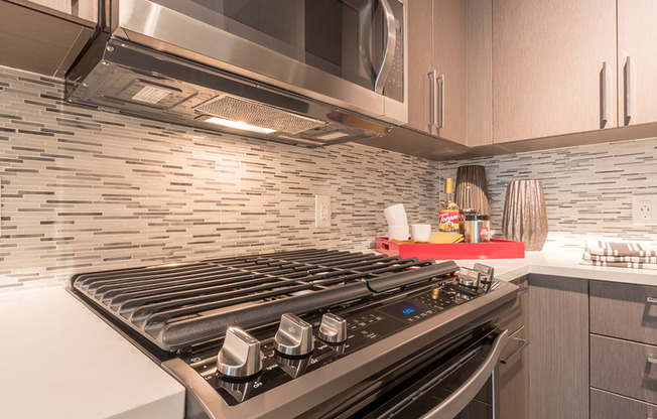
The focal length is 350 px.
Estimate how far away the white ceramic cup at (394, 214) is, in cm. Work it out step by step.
Endpoints: (384, 214), (406, 214)
Physical size ≈ 10.0 cm
Size in pixels = 406 − 384 = 22 px
Depth = focal length × physical size / size in pixels = 350 × 10.0 / 22 = 159.1 cm
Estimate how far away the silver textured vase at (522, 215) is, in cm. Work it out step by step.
Endpoints: (526, 179), (526, 250)
Physical size ≈ 34.0 cm
Size in pixels = 250 − 179 = 71 px
Depth = focal length × physical size / size in pixels = 350 × 34.0 / 71 = 167.6 cm
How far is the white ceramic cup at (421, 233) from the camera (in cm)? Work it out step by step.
Endpoints: (410, 232), (431, 232)
Physical size ≈ 9.4 cm
Size in pixels = 431 − 410 = 21 px
Depth = focal length × physical size / size in pixels = 350 × 9.4 / 21 = 156.7 cm
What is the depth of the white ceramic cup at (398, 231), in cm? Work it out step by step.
Endpoints: (388, 232), (409, 232)
Physical size ≈ 9.5 cm
Size in pixels = 409 − 388 = 21 px
Depth = focal length × physical size / size in pixels = 350 × 9.5 / 21 = 158.3 cm
